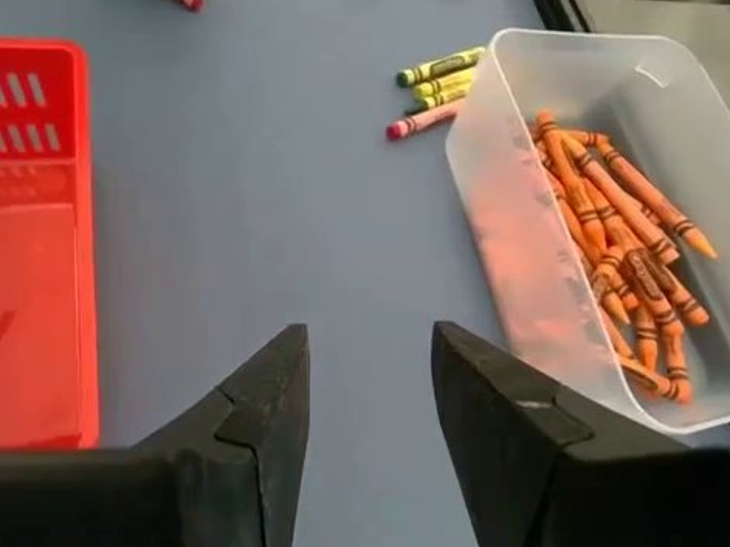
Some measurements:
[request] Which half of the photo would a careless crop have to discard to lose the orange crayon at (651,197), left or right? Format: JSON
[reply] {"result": "right"}
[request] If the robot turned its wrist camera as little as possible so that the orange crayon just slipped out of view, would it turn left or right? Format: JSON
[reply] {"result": "left"}
